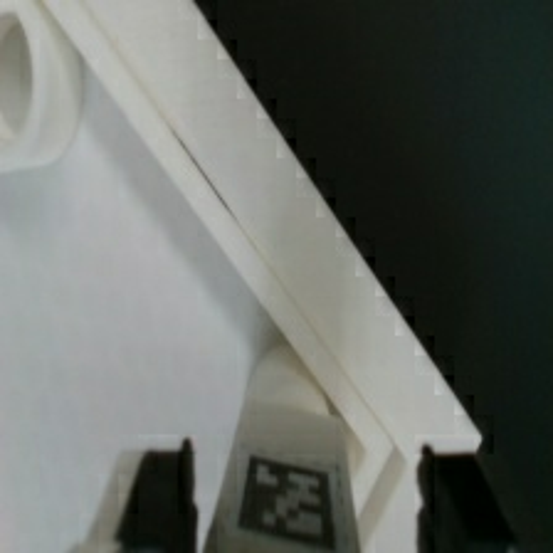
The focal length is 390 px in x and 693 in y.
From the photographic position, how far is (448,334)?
0.16 metres

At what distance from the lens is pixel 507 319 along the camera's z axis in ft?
0.53

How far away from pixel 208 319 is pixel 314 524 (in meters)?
0.08

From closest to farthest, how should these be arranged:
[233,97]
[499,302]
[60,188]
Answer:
1. [233,97]
2. [60,188]
3. [499,302]

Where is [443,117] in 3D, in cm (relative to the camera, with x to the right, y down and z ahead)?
(6.2, -3.3, 15.0)

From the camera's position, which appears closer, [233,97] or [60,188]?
[233,97]

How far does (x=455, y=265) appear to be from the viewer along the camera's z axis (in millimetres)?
158

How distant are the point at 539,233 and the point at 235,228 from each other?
125 millimetres

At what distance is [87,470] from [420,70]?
0.15 metres

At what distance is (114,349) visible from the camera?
147mm

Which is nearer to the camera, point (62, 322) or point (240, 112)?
point (240, 112)

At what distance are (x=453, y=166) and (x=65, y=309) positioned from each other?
150 millimetres

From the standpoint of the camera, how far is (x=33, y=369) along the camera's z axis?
0.478 feet

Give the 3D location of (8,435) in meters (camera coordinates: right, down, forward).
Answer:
(-0.103, 0.035, 0.147)

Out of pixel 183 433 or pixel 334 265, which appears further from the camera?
pixel 183 433

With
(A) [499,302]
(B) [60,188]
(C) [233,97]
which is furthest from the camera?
(A) [499,302]

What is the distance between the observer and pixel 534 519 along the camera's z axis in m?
0.17

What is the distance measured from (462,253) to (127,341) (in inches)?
5.23

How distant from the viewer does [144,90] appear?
11.4cm

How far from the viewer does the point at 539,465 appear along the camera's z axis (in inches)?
6.74

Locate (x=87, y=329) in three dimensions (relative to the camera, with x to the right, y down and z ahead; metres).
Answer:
(-0.072, 0.012, 0.146)

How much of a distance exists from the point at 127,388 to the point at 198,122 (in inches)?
2.73

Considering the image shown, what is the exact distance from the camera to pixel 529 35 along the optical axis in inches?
5.87
